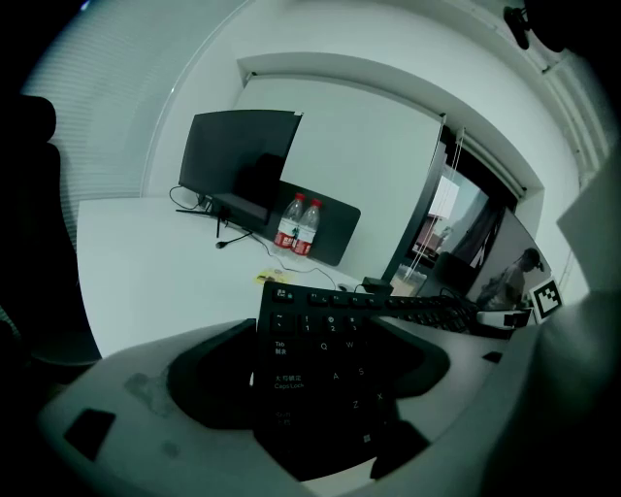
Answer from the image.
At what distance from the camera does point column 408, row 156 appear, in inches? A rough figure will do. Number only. 23
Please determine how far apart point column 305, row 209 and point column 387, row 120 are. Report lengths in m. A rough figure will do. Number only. 0.65
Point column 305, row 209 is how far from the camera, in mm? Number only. 488
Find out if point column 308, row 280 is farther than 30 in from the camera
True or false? false
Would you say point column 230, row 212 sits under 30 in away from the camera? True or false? true
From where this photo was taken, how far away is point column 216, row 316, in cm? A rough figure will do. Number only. 20
